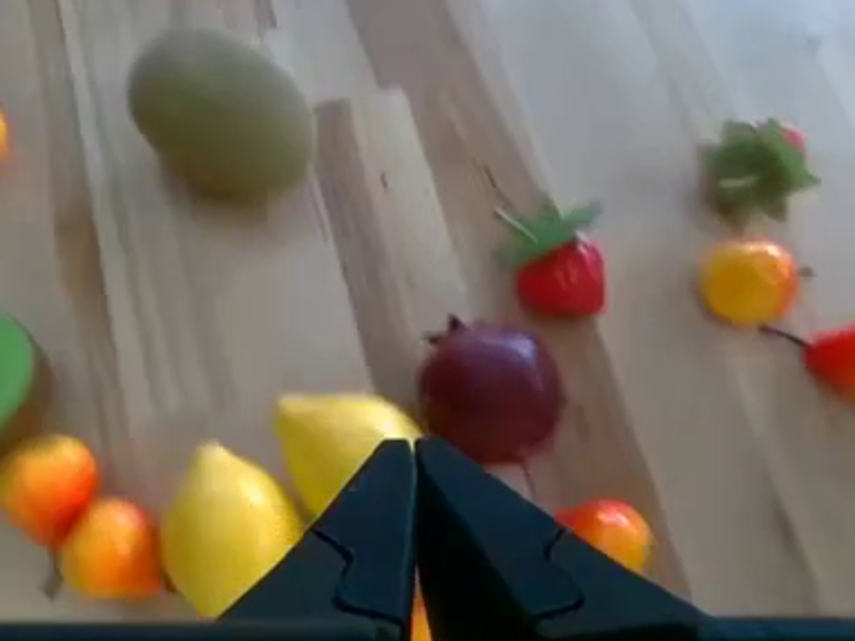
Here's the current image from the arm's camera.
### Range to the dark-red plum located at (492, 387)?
about 8.8 in

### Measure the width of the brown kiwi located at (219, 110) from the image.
about 2.7 in

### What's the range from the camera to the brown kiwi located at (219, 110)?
about 9.7 in

